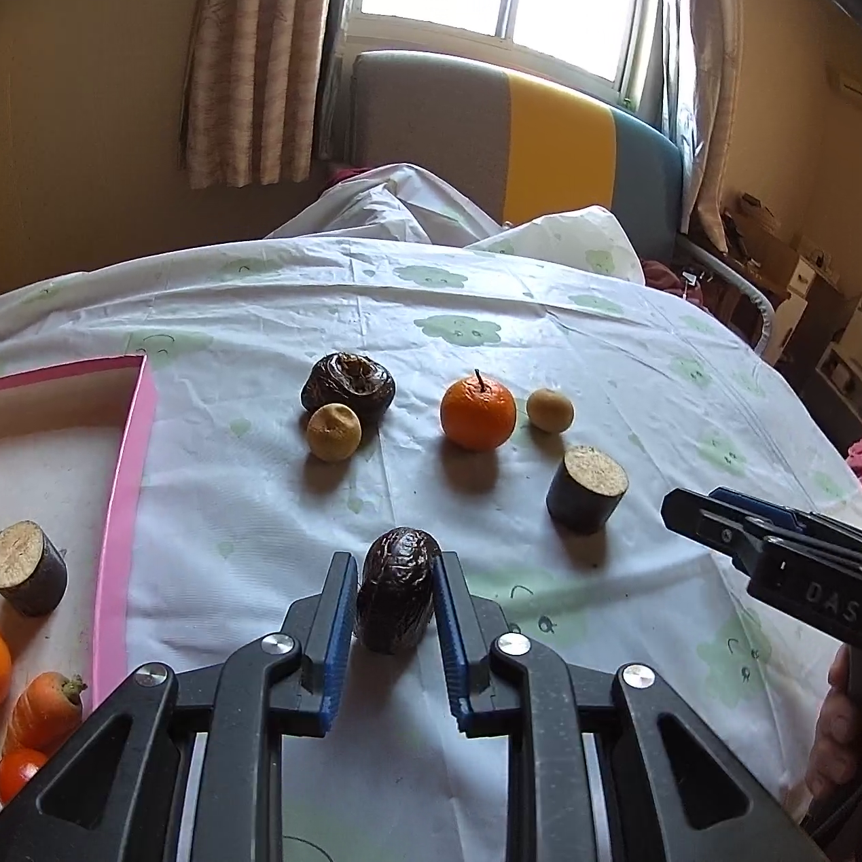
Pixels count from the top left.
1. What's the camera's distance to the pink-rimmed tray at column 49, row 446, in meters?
0.170 meters
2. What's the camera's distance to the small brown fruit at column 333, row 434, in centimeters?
18.5 centimeters
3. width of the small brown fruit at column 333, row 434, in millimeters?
25 millimeters
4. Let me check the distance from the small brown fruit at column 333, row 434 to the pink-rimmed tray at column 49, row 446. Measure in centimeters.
16.0 centimeters
